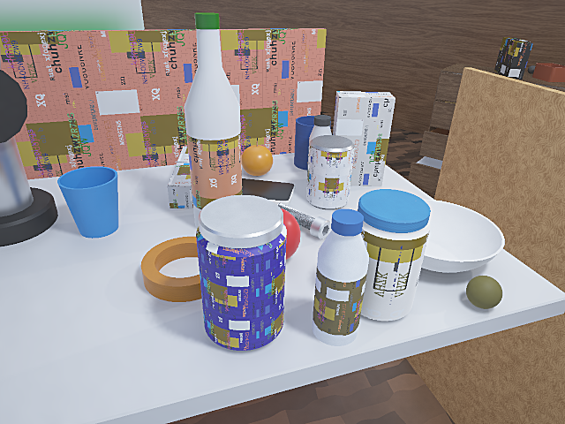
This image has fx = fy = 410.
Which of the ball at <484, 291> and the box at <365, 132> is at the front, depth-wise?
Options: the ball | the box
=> the ball
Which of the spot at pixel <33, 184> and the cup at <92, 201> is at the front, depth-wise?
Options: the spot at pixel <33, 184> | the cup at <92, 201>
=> the cup at <92, 201>
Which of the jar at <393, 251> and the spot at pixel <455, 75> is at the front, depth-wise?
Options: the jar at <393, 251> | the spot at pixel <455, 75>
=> the jar at <393, 251>
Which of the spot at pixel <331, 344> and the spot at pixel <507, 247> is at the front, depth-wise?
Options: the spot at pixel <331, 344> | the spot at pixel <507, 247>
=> the spot at pixel <331, 344>
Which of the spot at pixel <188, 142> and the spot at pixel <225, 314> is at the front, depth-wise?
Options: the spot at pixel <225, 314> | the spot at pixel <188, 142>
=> the spot at pixel <225, 314>
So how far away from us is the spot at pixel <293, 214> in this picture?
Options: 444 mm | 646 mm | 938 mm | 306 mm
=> 646 mm
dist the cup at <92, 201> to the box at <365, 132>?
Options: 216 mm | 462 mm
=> 462 mm
